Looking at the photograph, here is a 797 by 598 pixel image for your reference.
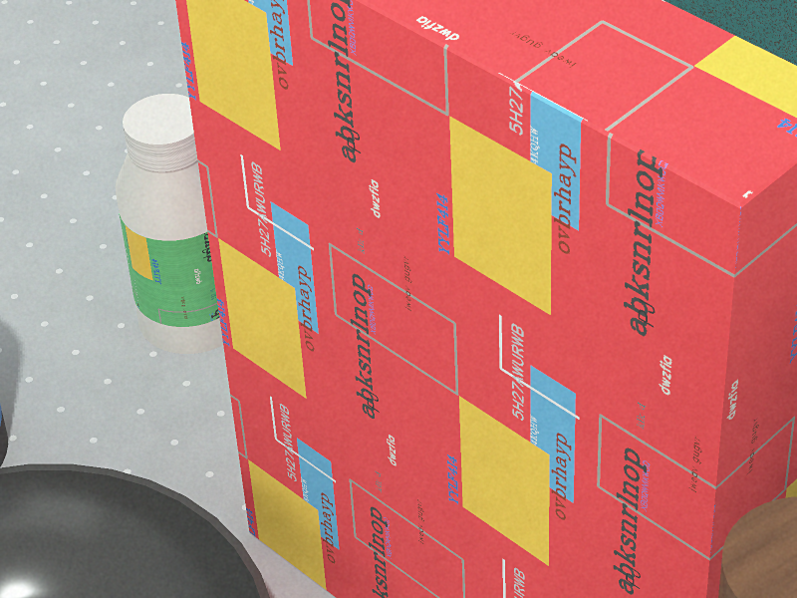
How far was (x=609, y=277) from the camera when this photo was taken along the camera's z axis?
0.542 m

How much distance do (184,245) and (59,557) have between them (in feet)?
0.426

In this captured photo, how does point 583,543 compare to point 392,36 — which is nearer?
point 392,36

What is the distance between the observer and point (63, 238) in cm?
90.5

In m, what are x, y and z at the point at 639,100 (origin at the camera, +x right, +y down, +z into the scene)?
(0.058, -0.048, 0.521)

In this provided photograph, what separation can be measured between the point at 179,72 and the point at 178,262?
0.624 ft

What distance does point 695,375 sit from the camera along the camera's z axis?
538 mm

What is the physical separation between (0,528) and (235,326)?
4.89 inches

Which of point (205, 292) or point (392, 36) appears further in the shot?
point (205, 292)

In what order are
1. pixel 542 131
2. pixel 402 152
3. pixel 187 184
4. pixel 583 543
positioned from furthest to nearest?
1. pixel 187 184
2. pixel 583 543
3. pixel 402 152
4. pixel 542 131

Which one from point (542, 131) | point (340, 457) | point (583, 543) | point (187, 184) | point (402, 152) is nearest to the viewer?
point (542, 131)

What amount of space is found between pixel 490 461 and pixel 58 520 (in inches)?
7.65

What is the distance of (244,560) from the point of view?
0.718 m

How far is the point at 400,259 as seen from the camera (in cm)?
60.8

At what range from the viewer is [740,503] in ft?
1.886

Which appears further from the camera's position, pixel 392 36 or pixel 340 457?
pixel 340 457

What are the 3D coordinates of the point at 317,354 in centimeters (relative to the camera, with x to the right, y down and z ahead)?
(-2.5, 1.7, 67.4)

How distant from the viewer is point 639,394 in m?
0.560

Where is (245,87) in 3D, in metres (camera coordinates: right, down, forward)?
(-0.044, -0.061, 0.619)

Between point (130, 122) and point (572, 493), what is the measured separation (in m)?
0.268

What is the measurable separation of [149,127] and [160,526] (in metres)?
0.151

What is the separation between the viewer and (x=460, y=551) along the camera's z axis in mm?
675

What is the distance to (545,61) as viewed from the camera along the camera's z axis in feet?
1.750
